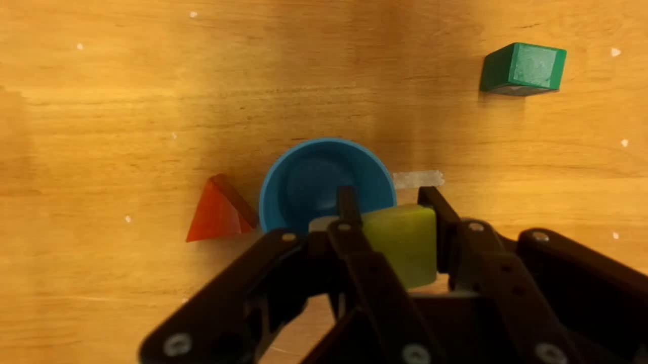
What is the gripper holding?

A yellow-green block

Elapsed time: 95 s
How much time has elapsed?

95 seconds

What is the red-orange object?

A triangular block

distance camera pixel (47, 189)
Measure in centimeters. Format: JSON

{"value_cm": 29.2}

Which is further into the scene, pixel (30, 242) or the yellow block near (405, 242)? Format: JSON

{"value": "pixel (30, 242)"}

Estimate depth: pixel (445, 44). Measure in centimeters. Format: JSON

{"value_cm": 29.3}

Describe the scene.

A black robot gripper reaches in from the bottom of the view over a wooden surface, with a yellow-green block between its fingers. A round blue container sits near the middle, with a red-orange triangular block to its left. A green block lies toward the upper right, and small pale specks dot the wood.

